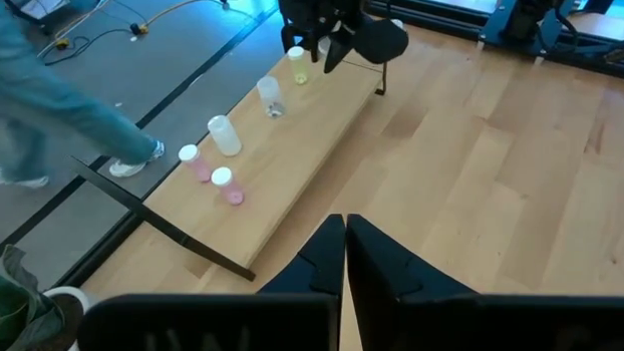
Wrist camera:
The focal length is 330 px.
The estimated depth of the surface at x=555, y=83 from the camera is 568 millimeters.
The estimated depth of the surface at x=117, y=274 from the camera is 475 millimeters.
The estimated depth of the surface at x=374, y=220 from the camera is 471 millimeters.
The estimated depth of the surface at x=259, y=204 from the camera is 459 millimeters.
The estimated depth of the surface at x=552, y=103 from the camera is 546 millimeters.
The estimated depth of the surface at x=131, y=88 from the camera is 2147 millimeters.
